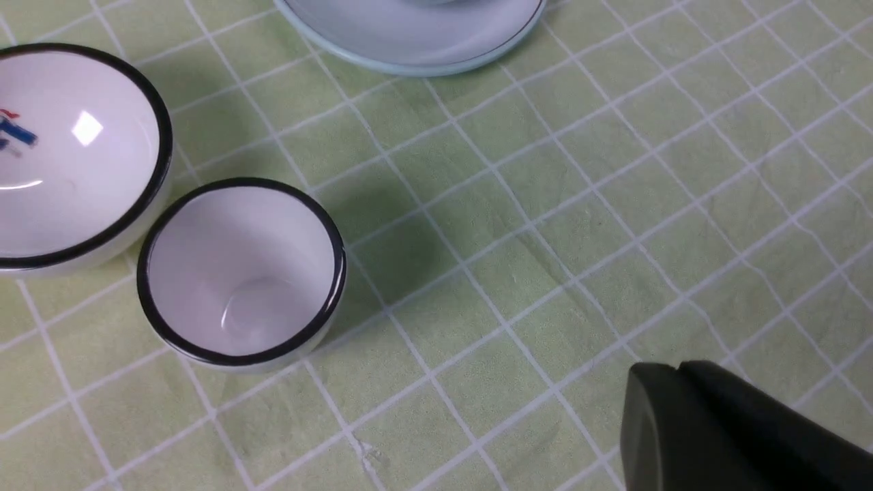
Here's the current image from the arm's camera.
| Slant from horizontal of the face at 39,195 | 12 degrees |
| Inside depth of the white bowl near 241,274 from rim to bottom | 6.9cm |
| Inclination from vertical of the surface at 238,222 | 9 degrees |
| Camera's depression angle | 66 degrees |
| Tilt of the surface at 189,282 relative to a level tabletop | 83 degrees |
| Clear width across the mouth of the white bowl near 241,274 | 6.9cm |
